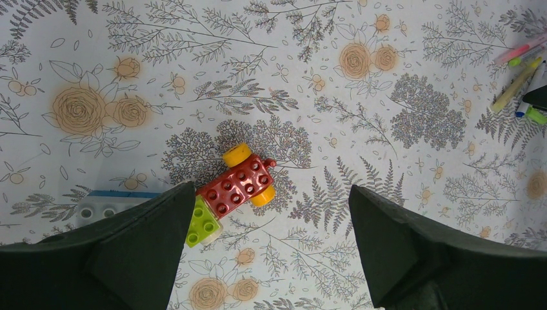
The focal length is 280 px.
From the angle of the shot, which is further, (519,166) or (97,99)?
(519,166)

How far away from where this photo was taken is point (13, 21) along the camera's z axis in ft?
0.728

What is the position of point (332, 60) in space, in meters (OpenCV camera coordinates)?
(0.063, -0.107, 0.303)

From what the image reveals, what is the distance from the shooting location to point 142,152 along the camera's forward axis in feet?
0.855

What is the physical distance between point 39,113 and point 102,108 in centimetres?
4.9

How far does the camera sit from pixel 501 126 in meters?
0.387

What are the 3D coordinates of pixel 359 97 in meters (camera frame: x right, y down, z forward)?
(0.097, -0.070, 0.318)

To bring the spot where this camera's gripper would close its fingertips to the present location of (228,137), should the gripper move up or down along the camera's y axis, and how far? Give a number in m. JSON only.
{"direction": "up", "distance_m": 0.040}

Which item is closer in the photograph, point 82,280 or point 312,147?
point 82,280

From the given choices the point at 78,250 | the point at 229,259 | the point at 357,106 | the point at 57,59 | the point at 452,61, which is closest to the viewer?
the point at 78,250

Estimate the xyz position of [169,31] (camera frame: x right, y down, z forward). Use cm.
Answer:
(-9.7, -11.6, 25.4)

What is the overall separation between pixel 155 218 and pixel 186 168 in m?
0.175

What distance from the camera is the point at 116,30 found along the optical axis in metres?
0.242

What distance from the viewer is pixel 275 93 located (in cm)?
28.9

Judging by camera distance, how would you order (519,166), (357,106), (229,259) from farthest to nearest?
(519,166)
(357,106)
(229,259)

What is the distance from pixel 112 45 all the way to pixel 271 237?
0.243m

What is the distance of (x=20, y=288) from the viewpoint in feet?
0.173

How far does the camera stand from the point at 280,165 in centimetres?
30.1

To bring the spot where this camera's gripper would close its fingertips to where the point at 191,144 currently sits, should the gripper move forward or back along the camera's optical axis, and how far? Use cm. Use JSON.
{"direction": "forward", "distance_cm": 12.3}

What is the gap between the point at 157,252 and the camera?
10.5cm

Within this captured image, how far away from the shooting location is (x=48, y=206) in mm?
244

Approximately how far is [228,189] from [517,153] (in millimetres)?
427

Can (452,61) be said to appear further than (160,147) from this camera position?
Yes

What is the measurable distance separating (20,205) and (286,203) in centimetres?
24.4

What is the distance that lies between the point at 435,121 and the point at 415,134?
0.035m

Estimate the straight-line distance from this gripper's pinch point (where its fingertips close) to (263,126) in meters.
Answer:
0.150

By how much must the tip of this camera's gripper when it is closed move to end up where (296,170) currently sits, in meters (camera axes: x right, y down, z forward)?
(0.026, -0.005, 0.158)
